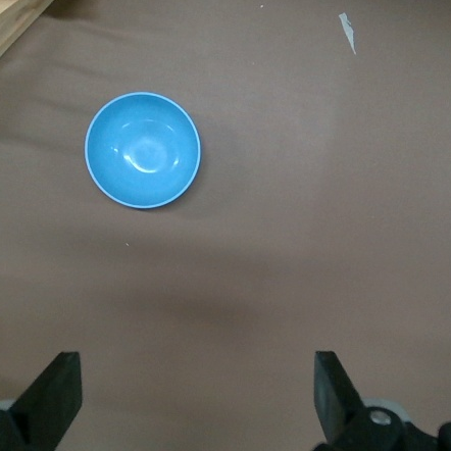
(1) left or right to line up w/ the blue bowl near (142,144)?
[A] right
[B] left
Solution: B
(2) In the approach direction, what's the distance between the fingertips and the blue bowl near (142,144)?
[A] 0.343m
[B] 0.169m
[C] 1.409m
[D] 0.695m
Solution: A
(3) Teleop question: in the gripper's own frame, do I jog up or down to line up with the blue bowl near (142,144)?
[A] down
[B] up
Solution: B
